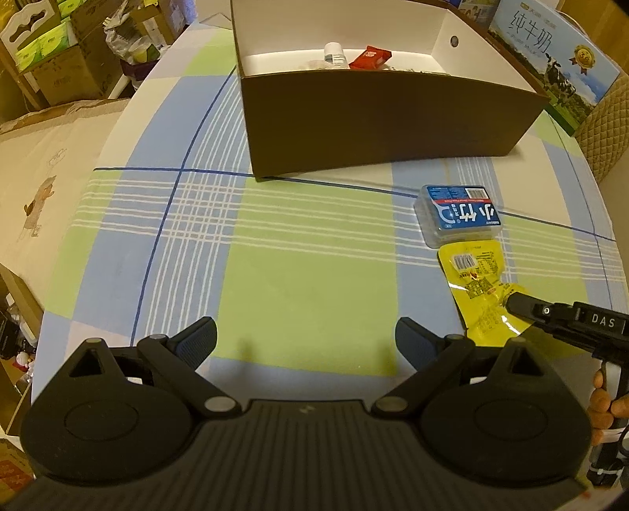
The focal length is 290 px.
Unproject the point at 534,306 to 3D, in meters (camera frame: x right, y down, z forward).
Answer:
(0.202, 0.051, 0.198)

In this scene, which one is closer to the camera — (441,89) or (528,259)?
(441,89)

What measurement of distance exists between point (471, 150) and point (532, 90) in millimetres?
124

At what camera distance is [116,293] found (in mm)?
221

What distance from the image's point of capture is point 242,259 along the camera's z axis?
0.24 meters

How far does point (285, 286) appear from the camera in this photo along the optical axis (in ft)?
0.78

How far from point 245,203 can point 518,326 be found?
0.28 m

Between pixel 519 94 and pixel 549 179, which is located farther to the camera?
pixel 549 179

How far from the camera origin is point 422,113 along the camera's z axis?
0.748 ft

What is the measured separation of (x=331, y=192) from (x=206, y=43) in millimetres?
363

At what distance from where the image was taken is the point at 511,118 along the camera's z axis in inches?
9.67

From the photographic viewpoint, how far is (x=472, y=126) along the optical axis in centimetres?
25.5

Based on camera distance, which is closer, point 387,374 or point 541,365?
point 541,365

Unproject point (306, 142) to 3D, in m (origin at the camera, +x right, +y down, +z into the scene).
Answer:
(-0.001, -0.092, 0.241)

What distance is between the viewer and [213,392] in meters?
0.07

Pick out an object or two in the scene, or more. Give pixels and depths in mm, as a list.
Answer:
- blue-labelled plastic case (458, 214): 243 mm
- red packet (369, 57): 342 mm
- brown cardboard box (388, 125): 239 mm
- white bottle (334, 54): 334 mm
- yellow sachet (477, 291): 234 mm

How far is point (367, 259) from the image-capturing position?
0.826 ft

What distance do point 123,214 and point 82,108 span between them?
2.812ft
